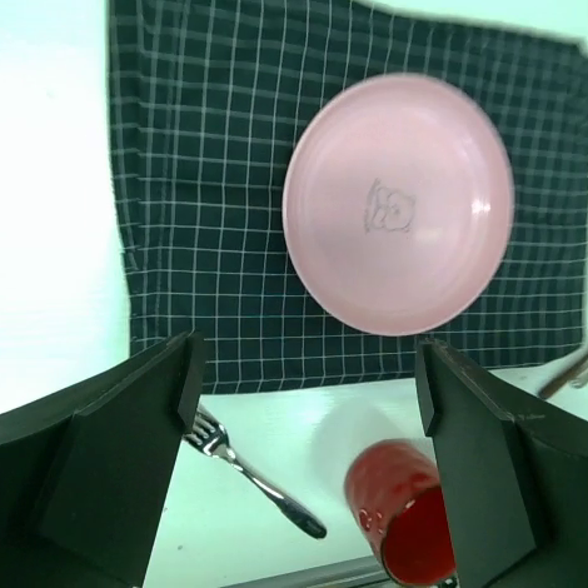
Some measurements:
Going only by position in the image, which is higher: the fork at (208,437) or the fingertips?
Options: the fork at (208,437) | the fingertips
the fingertips

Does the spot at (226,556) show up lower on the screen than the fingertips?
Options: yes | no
yes

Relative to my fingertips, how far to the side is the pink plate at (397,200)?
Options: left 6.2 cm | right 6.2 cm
right 6.2 cm

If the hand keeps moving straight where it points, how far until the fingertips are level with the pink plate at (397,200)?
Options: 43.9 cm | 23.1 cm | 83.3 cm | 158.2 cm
23.1 cm

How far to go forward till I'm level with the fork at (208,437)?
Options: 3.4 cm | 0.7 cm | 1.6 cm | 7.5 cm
7.5 cm

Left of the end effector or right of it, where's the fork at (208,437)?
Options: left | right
left

